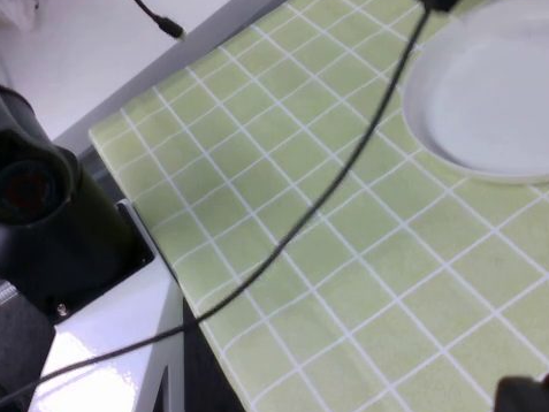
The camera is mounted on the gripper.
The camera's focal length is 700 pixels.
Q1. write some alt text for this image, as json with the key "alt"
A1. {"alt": "white dish on a green and white checked cloth, with a black cable running across and a black device at the left"}

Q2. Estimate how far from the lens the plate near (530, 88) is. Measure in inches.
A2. 20.3 inches

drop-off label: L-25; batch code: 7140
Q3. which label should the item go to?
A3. it should go to L-25.

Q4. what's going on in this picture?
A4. a white plate sits on a green cloth with a white grid pattern, with a dark cable crossing the view and a black piece of equipment on the left.

